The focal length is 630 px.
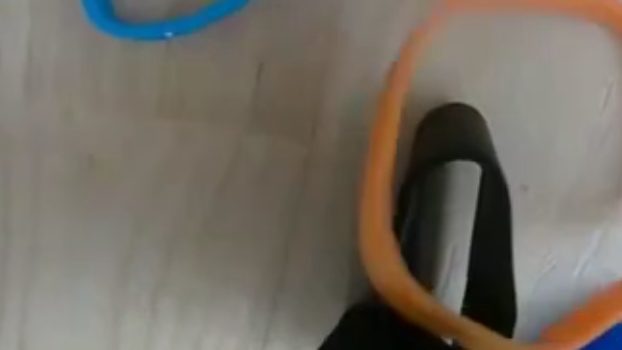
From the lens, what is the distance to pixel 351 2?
3.00 inches

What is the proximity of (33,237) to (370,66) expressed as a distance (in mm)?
49

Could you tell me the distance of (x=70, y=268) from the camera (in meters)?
0.08

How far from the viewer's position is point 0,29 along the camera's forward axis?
73mm

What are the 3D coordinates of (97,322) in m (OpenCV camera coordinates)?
(-0.031, 0.021, 0.087)

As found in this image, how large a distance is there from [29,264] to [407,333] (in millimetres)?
54

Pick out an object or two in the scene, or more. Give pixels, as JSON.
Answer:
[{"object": "orange rubber band", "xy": [536, 166]}]

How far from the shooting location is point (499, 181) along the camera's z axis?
8.6 cm

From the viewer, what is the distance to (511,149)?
89mm

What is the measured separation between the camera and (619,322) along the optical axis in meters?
0.10

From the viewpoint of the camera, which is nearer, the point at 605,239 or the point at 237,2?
the point at 237,2

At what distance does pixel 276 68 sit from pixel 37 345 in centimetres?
5.2

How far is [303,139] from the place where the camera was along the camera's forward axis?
80 mm

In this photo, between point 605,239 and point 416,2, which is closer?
point 416,2

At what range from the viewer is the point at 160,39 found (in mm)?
76

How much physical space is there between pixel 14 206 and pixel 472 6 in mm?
63

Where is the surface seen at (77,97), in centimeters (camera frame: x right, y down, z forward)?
(-2.8, -0.9, 7.7)
